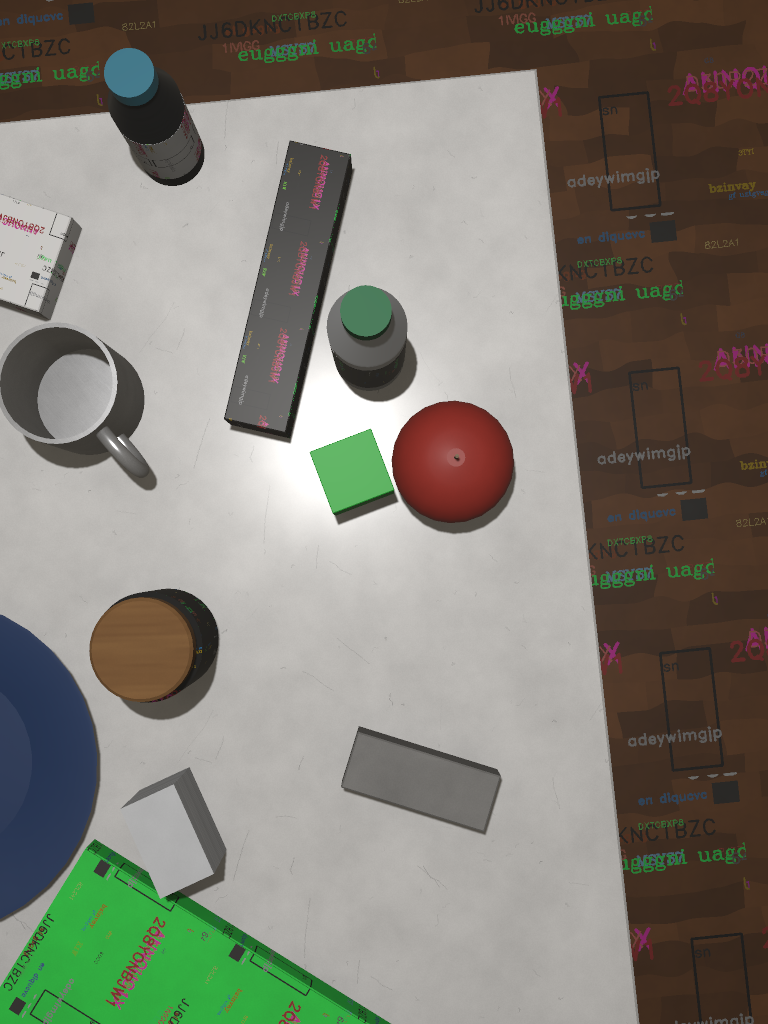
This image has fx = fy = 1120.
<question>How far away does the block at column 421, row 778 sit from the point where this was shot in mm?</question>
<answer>761 millimetres</answer>
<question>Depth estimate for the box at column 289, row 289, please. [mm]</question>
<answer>764 millimetres</answer>
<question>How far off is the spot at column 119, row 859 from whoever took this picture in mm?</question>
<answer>777 millimetres</answer>
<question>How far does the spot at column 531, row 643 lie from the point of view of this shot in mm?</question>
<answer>791 millimetres</answer>
